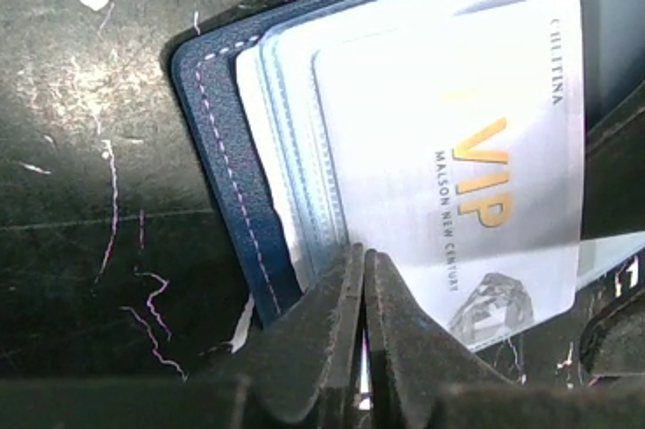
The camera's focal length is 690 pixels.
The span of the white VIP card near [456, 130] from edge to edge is 2.1 inches.
